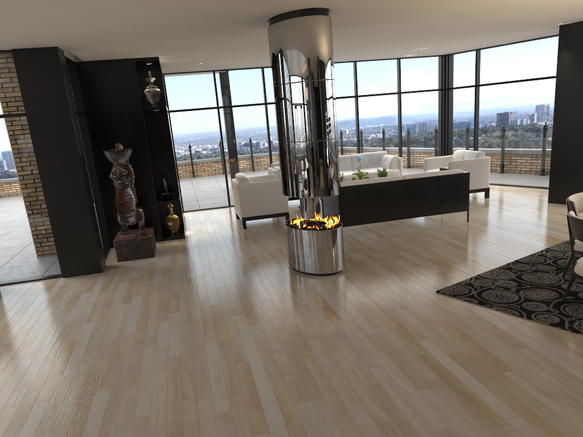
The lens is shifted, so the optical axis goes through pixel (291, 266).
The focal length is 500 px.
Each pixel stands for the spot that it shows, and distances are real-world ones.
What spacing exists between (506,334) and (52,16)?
4582mm

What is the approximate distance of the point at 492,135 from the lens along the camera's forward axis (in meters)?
10.4

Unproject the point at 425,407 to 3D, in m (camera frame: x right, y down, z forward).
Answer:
(0.81, 0.86, 3.06)

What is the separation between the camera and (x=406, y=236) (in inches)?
278

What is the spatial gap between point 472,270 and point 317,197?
1852mm

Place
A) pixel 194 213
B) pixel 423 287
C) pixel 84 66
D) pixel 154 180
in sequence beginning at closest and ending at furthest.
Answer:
pixel 423 287 → pixel 84 66 → pixel 154 180 → pixel 194 213

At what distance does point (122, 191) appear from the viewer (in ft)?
22.9

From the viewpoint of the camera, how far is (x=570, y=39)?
7.57m

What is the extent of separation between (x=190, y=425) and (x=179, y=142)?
8.12m

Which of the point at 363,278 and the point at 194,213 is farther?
the point at 194,213

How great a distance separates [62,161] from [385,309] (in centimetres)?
427

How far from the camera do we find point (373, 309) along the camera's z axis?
4.61 meters

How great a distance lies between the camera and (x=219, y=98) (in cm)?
1015

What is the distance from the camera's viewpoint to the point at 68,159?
611 centimetres

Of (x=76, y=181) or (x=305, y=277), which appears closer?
(x=305, y=277)

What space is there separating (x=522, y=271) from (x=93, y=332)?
4.30m

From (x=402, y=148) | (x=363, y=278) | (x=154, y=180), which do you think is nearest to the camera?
(x=363, y=278)

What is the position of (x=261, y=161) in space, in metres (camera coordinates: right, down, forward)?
(-0.63, -2.23, 10.67)

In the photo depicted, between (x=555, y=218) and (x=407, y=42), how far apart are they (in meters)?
3.66

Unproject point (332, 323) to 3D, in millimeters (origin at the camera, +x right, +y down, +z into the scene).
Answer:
(355, 496, 4380)

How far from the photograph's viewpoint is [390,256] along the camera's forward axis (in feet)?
20.3

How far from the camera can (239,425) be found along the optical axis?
9.94 feet

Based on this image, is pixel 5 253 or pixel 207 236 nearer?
pixel 5 253
